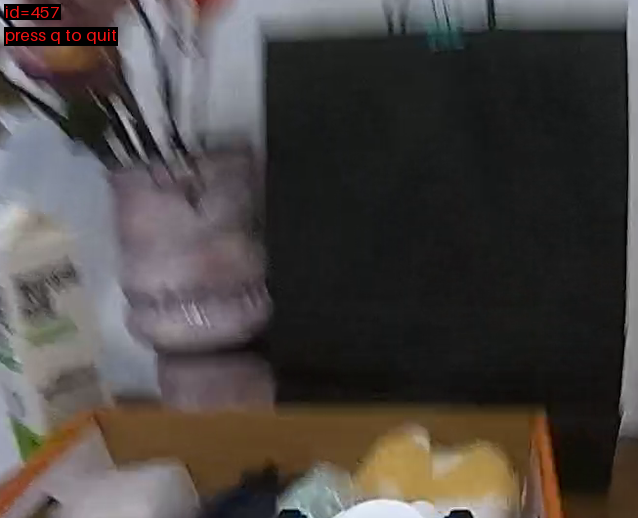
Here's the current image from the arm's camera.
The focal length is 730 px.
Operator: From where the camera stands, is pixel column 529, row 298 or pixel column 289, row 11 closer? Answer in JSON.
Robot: {"estimate": "pixel column 529, row 298"}
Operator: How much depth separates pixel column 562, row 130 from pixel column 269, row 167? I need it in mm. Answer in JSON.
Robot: {"estimate_mm": 84}
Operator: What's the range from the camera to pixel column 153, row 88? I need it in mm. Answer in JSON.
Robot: {"estimate_mm": 509}
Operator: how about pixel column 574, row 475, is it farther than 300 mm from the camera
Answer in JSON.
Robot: {"estimate": true}
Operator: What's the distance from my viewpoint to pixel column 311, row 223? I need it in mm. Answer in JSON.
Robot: {"estimate_mm": 498}
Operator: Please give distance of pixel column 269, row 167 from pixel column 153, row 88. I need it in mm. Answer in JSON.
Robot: {"estimate_mm": 107}
